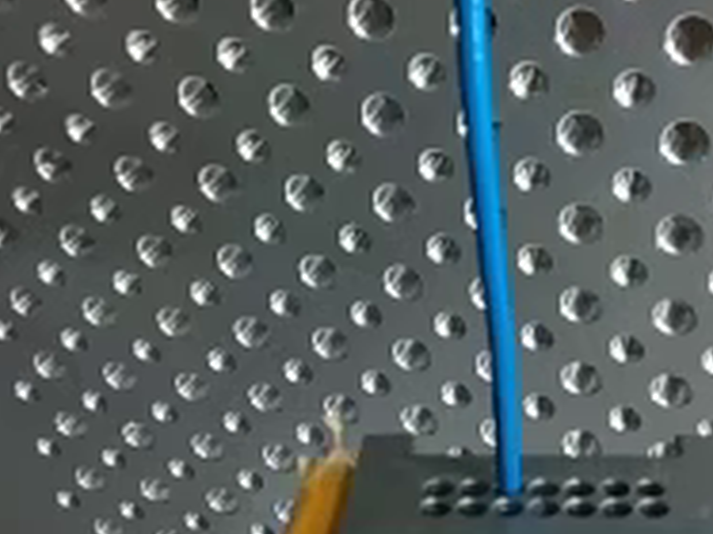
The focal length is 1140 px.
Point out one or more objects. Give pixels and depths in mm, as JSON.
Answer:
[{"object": "connector", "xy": [547, 516], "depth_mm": 104}]

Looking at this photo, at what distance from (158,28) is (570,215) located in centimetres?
9.0

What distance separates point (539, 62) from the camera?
0.21 m

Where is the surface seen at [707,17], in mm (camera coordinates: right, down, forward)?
(61, -44, 197)

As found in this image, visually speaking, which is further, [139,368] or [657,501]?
[139,368]

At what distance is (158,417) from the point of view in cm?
30.9

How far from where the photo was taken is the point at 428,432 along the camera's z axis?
277 mm

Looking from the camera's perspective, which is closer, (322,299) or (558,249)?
(558,249)

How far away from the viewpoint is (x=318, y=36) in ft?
0.75

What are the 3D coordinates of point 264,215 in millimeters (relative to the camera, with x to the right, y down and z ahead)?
(-20, -11, 258)

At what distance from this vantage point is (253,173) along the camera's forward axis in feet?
0.83

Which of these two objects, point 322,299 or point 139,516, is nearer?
point 322,299

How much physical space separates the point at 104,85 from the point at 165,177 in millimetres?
22

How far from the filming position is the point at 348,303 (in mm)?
264

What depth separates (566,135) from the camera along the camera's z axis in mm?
221

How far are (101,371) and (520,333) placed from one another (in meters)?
0.12

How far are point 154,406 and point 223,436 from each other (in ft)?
0.06

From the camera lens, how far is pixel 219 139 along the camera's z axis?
25.1cm
